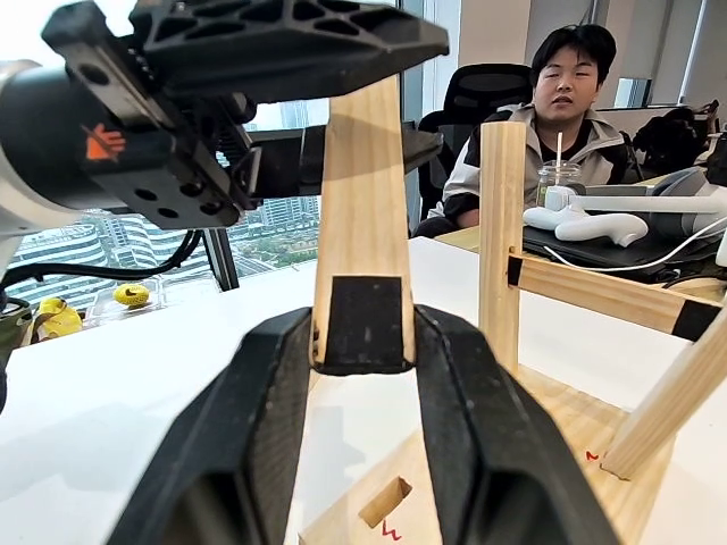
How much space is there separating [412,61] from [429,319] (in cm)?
7.9

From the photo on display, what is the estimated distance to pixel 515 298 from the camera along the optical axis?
278mm

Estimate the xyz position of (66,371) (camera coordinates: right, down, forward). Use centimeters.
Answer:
(-34.1, 9.0, 39.6)

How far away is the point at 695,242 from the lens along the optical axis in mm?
569

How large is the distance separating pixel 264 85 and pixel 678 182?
765mm

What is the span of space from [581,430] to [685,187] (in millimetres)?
589

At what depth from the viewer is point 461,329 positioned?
0.258 ft

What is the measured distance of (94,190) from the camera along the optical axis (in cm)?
14.1

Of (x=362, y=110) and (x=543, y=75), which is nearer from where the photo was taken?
(x=362, y=110)

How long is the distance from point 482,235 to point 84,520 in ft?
1.167

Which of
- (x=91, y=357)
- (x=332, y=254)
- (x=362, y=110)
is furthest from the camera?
(x=91, y=357)

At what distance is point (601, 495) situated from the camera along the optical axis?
21.1 cm

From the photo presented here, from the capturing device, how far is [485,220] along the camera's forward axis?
26.4cm

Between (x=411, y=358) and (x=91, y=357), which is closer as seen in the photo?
(x=411, y=358)

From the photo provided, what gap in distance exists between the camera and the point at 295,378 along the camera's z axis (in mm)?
78

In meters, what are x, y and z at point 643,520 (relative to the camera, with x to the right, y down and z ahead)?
(0.162, 0.132, 0.197)

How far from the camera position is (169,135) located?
0.384ft

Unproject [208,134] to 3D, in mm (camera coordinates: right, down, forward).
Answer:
(-62, -64, 138)

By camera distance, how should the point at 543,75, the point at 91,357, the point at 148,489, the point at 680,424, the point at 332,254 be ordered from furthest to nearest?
the point at 543,75 → the point at 91,357 → the point at 680,424 → the point at 332,254 → the point at 148,489

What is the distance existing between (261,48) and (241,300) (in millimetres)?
475

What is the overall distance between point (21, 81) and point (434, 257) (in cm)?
58.8

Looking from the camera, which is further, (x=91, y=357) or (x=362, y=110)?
(x=91, y=357)

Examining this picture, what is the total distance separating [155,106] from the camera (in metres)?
0.112
